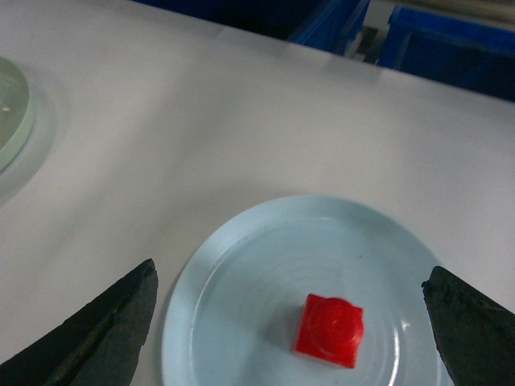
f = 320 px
From where this photo was taken, how far away is the small red block at <329, 330>? 153 millimetres.
Am I right that the small red block at <329, 330> is wider than 60 millimetres? True or false? False.
Could you tell me how far apart the small red block at <329, 330> and the light blue plate at <265, 274> really are? 72 millimetres.
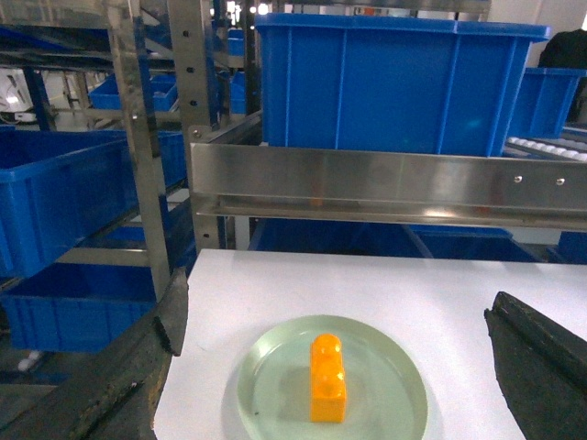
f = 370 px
From where this photo was taken, how far away is the pale greenish plate at <267, 386>? 368 millimetres.
Am I right that the yellow block at <327, 379> is wider than 20 millimetres? True or false? True.
Could you tell me how far apart the pale greenish plate at <267, 386> and the yellow block at <327, 379> really are? 80 millimetres.
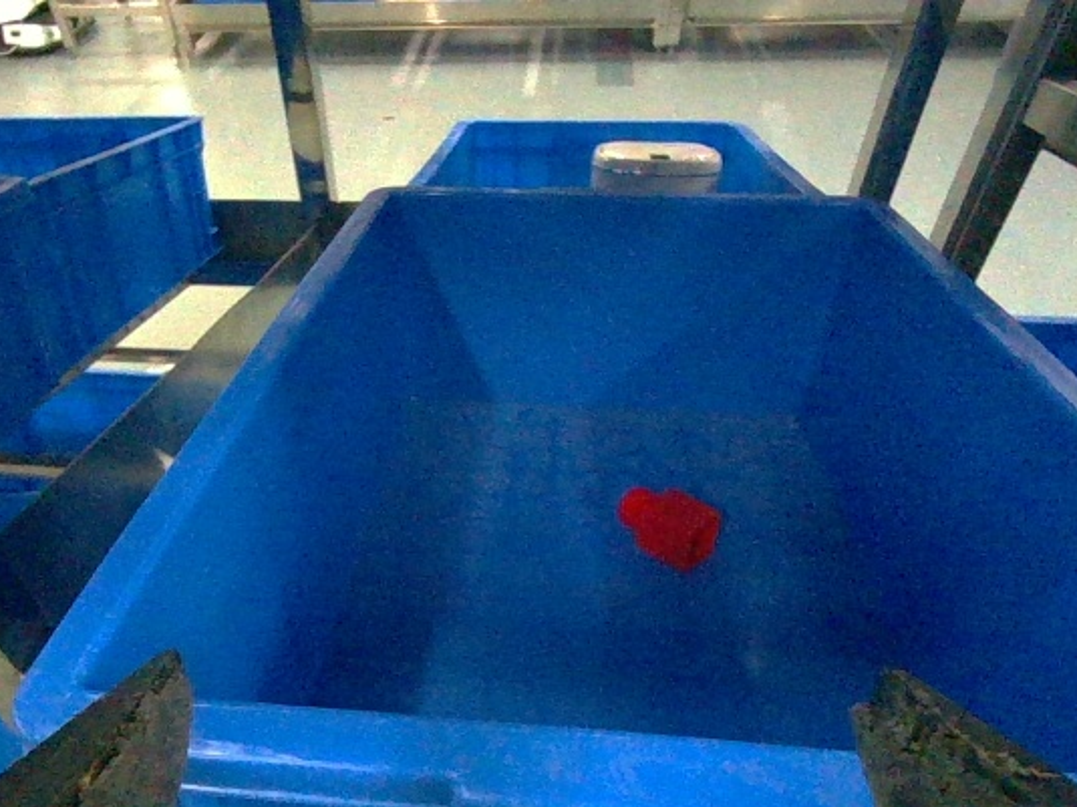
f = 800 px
From where this photo was taken, how far away is the red block at <671, 528>? 484 millimetres.
Am I right that the red block at <671, 528> is wider than 130 millimetres? True or false? False.
